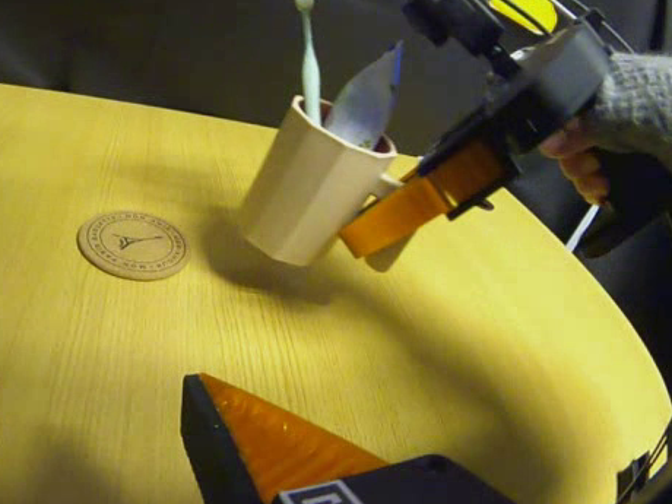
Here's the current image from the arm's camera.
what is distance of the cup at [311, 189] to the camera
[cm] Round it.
29 cm
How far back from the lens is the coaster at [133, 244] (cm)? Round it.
33 cm
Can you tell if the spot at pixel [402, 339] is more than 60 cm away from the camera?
no
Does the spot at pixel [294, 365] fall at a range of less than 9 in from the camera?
no
